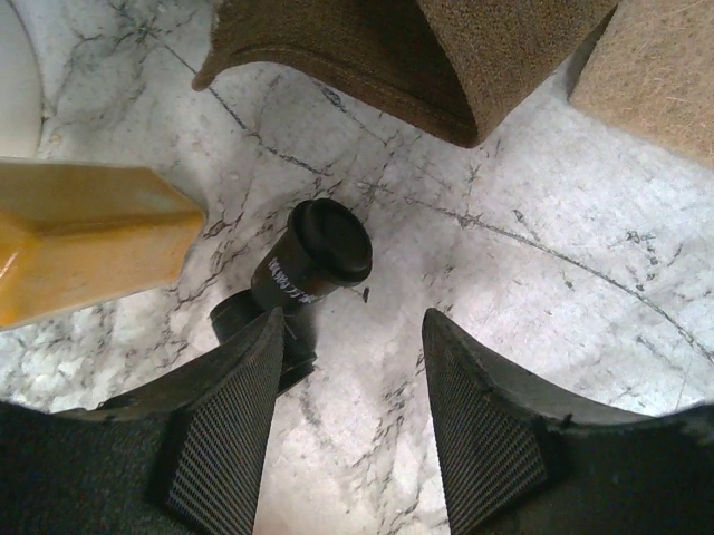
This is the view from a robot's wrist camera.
Question: Are the gripper fingertips closer than 0.05 m to the brown cloth @ (412,56)?
Answer: No.

Question: how far do I still have to push forward to be even with the fallen black capsule @ (318,251)
Use a full sentence.
Answer: The approach depth from the fingertips to the fallen black capsule @ (318,251) is about 0.021 m.

Question: How far away does the amber bottle @ (78,244) sit from the point where this was shot? Use a full sentence.
Answer: The camera is separated from the amber bottle @ (78,244) by 0.136 m.

Question: Based on this wrist cam shot, is the amber bottle @ (78,244) left of where the TCP is now?
Answer: Yes.

